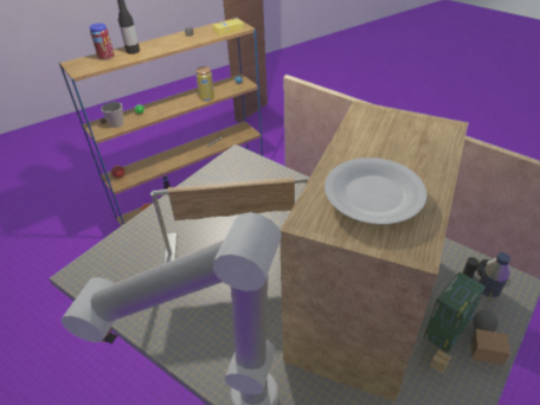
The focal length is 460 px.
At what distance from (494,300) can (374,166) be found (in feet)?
1.833

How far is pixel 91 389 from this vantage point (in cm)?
188.0

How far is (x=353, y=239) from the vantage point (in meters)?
0.736

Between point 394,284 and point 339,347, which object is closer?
point 394,284

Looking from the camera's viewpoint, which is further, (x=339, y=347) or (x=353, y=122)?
(x=353, y=122)

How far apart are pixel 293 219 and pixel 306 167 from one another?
4.031 feet

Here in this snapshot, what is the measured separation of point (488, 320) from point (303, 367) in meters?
0.439

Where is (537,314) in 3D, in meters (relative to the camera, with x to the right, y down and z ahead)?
(1.216, 0.509, 2.037)

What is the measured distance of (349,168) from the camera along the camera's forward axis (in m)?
0.853

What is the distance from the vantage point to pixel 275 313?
1.140 metres

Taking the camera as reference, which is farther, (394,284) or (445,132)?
(445,132)

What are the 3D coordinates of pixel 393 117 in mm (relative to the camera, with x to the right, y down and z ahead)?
(270, -185, 999)

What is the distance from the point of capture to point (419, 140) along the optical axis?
3.064 feet

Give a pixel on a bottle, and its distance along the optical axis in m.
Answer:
(495, 276), 1.077 m

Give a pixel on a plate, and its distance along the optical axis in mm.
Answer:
(375, 191), 816 mm

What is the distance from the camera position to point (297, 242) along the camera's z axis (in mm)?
758

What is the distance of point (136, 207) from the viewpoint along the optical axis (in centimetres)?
266.8

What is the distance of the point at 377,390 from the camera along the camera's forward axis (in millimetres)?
960

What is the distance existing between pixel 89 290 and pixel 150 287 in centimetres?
15.8

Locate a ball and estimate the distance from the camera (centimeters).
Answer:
(486, 321), 103.7 centimeters

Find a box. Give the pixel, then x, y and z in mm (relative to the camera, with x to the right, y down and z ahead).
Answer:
[452,312], at (386, 231, 954)
